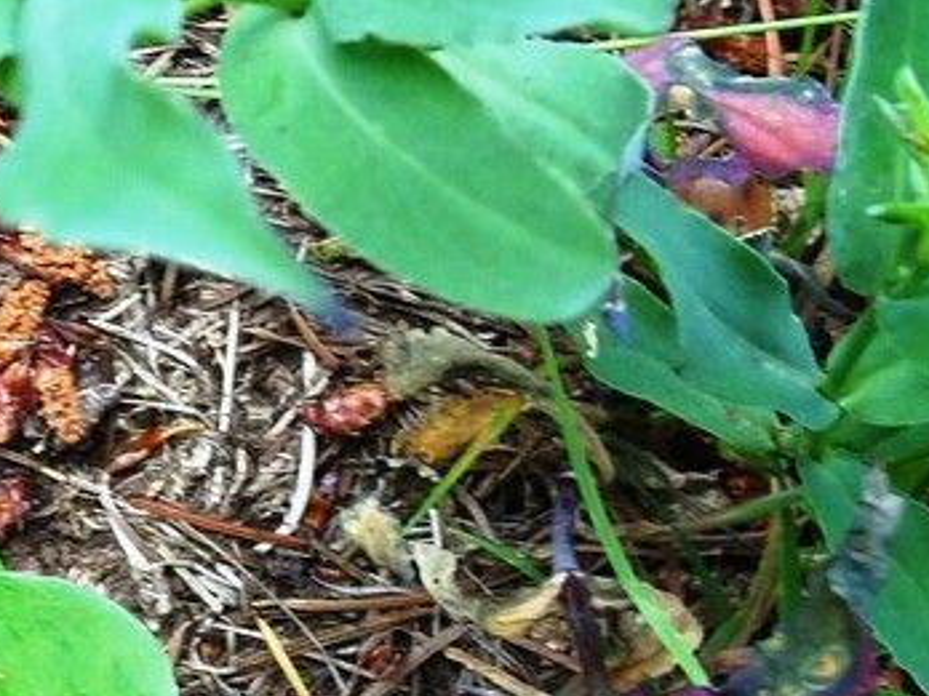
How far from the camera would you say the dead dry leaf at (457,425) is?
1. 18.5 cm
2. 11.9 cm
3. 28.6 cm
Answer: 3.
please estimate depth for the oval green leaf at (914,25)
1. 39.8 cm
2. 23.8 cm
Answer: 2.
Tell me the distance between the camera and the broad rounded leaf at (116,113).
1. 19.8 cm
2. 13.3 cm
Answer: 1.
